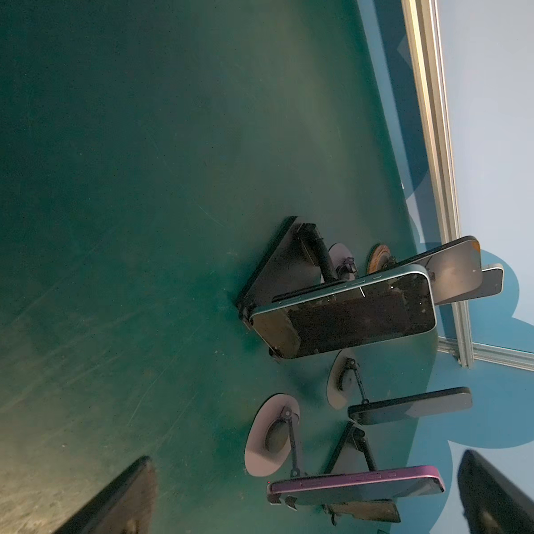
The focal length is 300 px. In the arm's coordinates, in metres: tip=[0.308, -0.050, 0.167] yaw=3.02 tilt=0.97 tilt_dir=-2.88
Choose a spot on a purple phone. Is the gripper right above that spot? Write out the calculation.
Purple phone: pixel (409, 481)
Going straight down, the gripper lands at: (99, 359)
Error right in the picture ≈ 0.149 m
Error up in the picture ≈ -0.105 m
Picture right, in the arm's axes = (cos(yaw), sin(yaw)) = (cos(3.02), sin(3.02)) = (-0.993, 0.121)
Picture up, in the arm's axes = (-sin(yaw), cos(yaw)) = (-0.121, -0.993)
Move = error right * picture right + error up * picture up = 0.149 * (-0.993, 0.121) + (-0.105) * (-0.121, -0.993) = (-0.135, 0.122) m
Target = tip + move = (0.308, -0.050) + (-0.135, 0.122) = (0.173, 0.072) m
Distance to move = sqrt((-0.135)^2 + 0.122^2) = 0.182 m
Lined up (within 0.02 m)? 0.182 >= 0.02, so no
